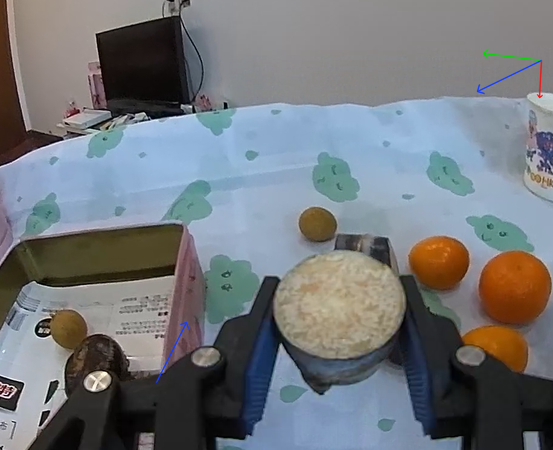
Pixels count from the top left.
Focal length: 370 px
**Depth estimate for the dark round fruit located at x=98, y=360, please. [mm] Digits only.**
165

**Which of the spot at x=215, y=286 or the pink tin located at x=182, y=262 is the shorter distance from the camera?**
pink tin located at x=182, y=262

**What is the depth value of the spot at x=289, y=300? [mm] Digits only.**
99

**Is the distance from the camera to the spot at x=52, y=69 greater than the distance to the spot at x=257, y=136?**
Yes.

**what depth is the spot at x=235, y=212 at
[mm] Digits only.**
332

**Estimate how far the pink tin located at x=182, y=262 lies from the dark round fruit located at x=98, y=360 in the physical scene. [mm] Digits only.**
72

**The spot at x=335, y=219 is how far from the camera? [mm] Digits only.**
287

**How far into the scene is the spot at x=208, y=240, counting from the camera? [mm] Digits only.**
301

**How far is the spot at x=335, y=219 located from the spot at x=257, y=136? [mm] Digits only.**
143

